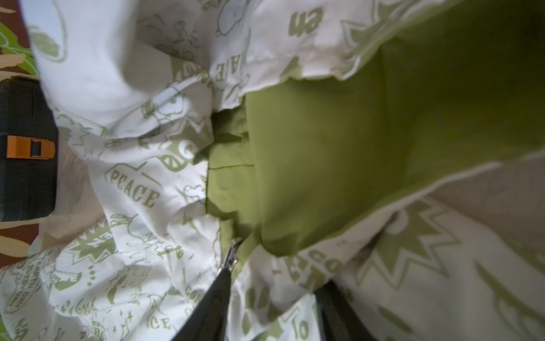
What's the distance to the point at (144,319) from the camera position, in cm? 18.3 cm.
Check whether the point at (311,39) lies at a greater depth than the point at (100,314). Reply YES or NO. NO.
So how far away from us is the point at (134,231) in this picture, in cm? 15.1 cm.
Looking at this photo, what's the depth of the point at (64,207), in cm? 34.5 cm.
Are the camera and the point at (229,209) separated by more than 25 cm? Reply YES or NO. NO.
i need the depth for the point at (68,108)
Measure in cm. 9.9 cm.
